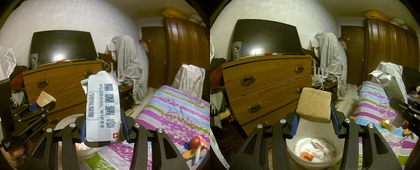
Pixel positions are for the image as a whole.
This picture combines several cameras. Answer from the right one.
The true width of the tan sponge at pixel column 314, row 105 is 1.5in.
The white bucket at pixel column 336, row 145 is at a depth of 12.5in.
